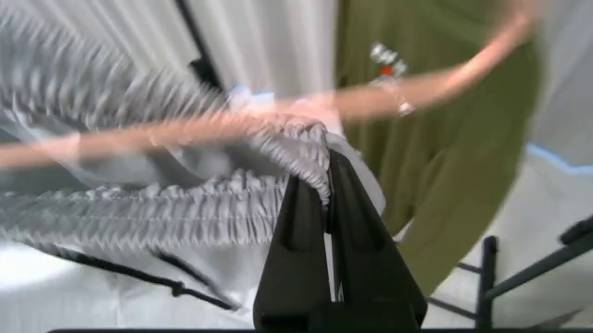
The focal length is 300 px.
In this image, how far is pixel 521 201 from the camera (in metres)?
1.041

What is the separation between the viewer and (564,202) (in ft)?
3.332

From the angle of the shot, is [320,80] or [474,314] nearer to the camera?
[474,314]

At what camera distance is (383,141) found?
50.8cm

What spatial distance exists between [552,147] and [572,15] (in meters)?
0.547

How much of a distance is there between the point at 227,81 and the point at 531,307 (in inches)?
60.88

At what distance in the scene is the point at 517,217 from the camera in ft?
3.321

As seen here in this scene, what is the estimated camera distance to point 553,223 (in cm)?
98.2

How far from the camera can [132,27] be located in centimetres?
143.8

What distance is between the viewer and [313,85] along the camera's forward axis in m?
1.386

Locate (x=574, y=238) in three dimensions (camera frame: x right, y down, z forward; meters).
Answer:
(0.503, 0.133, 0.529)

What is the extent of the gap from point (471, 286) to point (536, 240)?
273 mm

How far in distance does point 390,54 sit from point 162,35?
4.462ft

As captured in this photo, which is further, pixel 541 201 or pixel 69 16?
pixel 69 16

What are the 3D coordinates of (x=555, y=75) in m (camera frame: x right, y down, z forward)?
(0.770, -0.266, 0.870)

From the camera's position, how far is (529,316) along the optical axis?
0.852m

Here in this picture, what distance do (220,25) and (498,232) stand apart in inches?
52.81

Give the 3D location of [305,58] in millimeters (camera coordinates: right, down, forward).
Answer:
(42, -457, 1280)

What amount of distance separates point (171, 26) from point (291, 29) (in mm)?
577

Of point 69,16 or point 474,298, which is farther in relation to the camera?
point 69,16

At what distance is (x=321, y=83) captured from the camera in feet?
4.428
